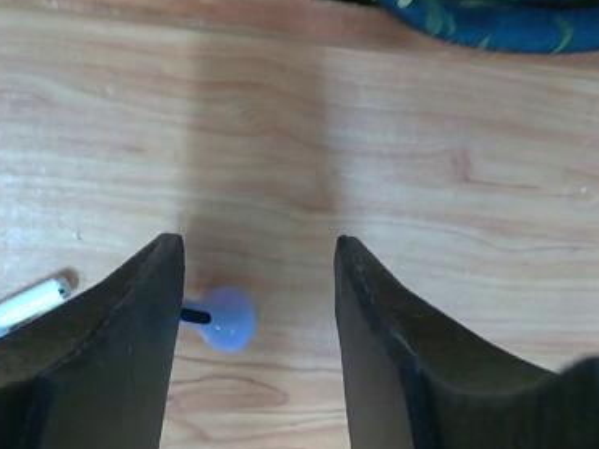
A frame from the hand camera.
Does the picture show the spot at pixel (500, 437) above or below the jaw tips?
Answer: Below.
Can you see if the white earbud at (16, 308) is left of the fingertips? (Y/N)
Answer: Y.
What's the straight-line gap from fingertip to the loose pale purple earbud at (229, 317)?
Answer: 2.1 cm.
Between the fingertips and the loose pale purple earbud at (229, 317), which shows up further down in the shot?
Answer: The loose pale purple earbud at (229, 317).
